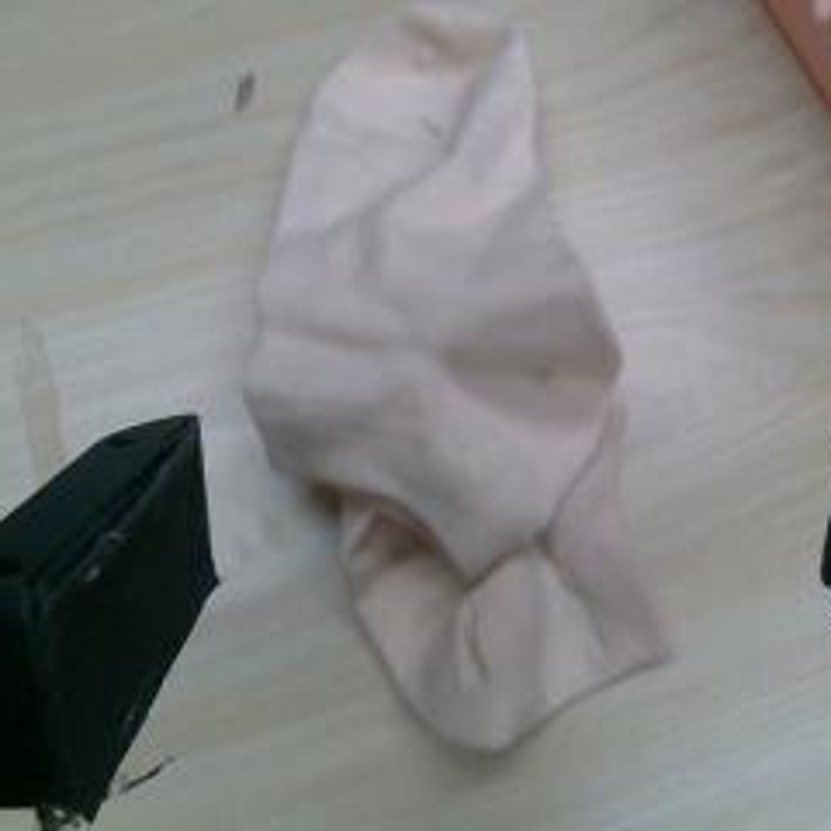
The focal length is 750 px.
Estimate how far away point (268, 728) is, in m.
0.18
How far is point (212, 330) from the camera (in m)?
0.22
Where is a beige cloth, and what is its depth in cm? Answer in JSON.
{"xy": [431, 375], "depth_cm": 17.5}
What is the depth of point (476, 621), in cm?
19.2
